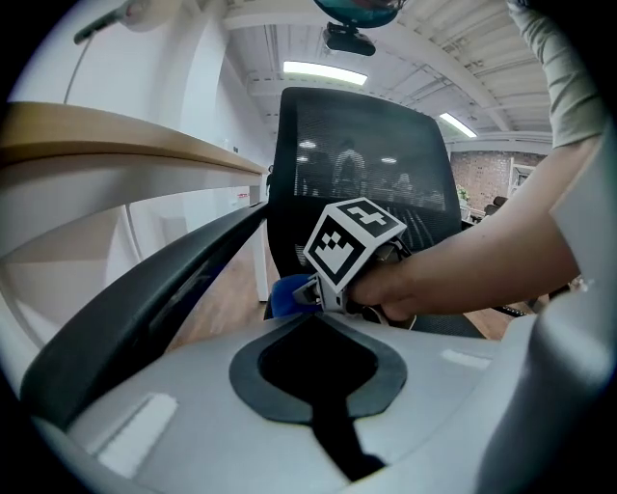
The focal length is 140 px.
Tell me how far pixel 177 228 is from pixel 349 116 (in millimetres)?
1427

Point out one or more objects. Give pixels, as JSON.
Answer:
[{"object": "mesh backrest", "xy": [357, 155]}]

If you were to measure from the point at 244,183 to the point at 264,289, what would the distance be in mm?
673

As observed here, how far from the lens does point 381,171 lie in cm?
28.1

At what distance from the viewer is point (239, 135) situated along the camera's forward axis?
2406 millimetres

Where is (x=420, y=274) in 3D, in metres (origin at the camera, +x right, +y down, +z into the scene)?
(0.083, 0.022, 0.093)

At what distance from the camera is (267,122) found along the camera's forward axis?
13.093 feet

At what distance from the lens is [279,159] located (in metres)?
0.257

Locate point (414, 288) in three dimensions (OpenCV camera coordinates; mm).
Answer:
(81, 34, 96)

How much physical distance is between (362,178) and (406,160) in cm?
14.0

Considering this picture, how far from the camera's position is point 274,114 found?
378.7 centimetres

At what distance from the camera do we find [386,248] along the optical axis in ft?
0.421

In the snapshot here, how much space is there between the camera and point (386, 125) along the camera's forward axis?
281mm

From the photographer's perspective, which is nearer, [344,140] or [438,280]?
[438,280]

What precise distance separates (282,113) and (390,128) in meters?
0.267

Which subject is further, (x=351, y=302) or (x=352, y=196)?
(x=352, y=196)

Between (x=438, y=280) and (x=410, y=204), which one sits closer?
(x=438, y=280)

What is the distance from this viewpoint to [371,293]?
0.124 metres
